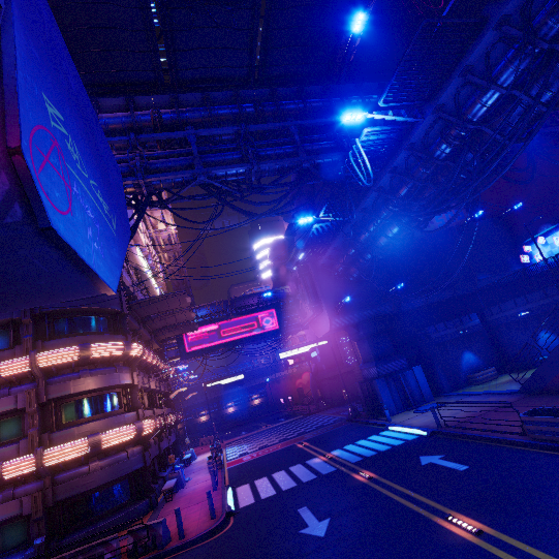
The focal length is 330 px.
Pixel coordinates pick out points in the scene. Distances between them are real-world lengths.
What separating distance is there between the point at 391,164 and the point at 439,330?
56.9 feet

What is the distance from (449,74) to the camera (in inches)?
436

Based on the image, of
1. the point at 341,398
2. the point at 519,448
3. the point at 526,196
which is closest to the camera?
the point at 519,448

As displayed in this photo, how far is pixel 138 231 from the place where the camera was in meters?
25.7

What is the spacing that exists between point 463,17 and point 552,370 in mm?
16674

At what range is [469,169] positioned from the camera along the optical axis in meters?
13.9

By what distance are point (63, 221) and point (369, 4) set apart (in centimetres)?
4792

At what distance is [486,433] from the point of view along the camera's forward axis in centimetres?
1395

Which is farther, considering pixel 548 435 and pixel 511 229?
pixel 511 229

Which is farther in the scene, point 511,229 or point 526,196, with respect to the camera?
point 511,229

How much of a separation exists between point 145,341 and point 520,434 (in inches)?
1124

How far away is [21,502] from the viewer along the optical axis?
51.0 ft

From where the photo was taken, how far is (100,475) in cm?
1688

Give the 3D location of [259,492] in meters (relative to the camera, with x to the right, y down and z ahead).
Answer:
(-0.94, 10.51, 16.42)

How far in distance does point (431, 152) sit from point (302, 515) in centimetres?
1526

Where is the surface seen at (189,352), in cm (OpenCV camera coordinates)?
(-1140, 934, 4253)

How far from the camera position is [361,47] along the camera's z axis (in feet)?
55.2

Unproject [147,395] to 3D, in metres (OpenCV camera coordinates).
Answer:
(-10.80, 9.48, 27.42)

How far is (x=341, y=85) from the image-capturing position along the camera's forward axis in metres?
18.0

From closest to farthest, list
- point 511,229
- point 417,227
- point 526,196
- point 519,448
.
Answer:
point 519,448 → point 417,227 → point 526,196 → point 511,229

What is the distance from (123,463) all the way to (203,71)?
20.3m

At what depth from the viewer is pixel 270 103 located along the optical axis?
17139 mm

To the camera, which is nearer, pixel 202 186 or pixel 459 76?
pixel 459 76
